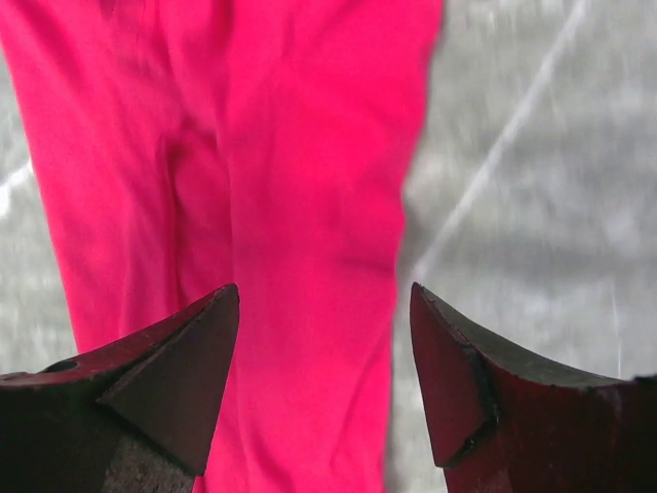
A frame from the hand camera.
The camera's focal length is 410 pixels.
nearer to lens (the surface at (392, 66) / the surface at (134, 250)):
The surface at (392, 66).
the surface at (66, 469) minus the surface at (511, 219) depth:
-14.3 cm.
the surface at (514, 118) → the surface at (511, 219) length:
4.9 cm.
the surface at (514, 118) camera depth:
19.0 cm.
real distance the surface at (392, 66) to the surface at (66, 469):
18.5 cm.
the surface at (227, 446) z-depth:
26.7 cm.
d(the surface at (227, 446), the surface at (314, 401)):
7.4 cm.
